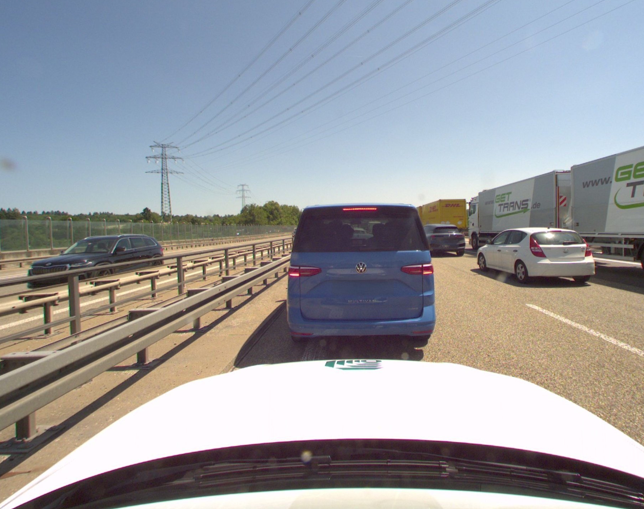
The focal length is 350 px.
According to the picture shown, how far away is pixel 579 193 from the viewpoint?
11316 mm

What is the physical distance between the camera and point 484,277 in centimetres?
1008

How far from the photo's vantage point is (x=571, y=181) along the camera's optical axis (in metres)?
11.7

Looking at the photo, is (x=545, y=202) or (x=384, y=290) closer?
(x=384, y=290)

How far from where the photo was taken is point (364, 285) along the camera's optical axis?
4160 mm

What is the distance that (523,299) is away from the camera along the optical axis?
22.7 ft

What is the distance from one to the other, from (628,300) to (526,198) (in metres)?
9.60

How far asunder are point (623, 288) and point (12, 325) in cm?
1288

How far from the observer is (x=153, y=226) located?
43.0 m

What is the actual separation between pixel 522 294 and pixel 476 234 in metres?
16.2

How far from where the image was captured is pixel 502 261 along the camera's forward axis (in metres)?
10.1

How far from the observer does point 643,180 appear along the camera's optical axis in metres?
8.66

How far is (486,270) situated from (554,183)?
5046 mm

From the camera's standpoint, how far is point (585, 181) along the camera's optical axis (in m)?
10.9

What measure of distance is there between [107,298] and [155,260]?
4697 millimetres

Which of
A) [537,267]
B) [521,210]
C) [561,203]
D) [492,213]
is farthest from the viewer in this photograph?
[492,213]

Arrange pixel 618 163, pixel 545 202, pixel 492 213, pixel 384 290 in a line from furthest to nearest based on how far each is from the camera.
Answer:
pixel 492 213, pixel 545 202, pixel 618 163, pixel 384 290

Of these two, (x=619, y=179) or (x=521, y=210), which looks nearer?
(x=619, y=179)

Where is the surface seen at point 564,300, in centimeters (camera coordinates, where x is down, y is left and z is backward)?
(92, -488, -668)

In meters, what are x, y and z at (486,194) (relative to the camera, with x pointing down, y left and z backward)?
(-3.54, -9.87, -19.83)

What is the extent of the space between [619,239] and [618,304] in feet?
18.1

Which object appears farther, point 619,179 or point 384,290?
point 619,179

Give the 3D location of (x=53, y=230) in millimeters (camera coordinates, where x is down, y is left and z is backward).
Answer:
(-1963, 21177, -29261)
